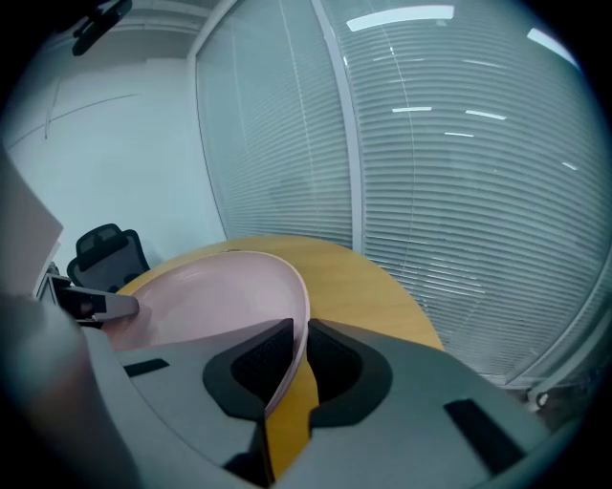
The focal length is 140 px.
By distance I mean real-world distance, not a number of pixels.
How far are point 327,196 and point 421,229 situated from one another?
32.7 centimetres

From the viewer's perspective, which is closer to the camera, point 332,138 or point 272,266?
point 272,266

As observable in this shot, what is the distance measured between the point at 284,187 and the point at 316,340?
604 millimetres

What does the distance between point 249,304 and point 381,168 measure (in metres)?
0.450

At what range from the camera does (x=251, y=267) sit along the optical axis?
6.75 inches

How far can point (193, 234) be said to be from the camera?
1.099 meters

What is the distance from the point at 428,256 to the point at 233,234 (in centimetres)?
115.1

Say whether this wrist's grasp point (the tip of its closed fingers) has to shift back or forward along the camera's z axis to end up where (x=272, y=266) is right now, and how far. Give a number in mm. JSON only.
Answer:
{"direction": "forward", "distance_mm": 54}

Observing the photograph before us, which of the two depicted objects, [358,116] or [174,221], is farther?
[174,221]

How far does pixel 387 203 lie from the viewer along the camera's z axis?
0.386m

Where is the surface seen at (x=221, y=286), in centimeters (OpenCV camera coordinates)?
(-11.3, 5.7, 17.3)

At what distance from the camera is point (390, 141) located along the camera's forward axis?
0.311 m

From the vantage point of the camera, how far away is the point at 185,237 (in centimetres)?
103.7

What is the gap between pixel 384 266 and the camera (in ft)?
1.525

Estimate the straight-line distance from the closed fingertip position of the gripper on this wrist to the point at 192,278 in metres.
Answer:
0.180

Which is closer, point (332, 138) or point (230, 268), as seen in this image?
point (230, 268)

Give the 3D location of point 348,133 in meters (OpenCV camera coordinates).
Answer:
(0.127, -0.330, 0.358)

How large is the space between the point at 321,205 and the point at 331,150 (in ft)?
0.656

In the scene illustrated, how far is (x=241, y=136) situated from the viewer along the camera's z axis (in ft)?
2.009

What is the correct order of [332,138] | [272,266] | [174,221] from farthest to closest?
[174,221]
[332,138]
[272,266]

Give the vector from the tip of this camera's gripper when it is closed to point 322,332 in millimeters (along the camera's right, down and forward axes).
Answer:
(18, 5, -23)

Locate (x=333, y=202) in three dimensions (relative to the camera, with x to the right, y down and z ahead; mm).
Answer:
(99, -147, 501)

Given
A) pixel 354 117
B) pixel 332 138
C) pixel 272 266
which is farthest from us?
pixel 332 138

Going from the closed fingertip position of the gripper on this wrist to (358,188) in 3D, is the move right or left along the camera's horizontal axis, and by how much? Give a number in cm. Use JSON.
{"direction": "right", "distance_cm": 16.9}

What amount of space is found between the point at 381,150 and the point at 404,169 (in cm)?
8.3

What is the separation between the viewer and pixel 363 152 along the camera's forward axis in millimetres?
365

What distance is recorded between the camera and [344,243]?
53.9 centimetres
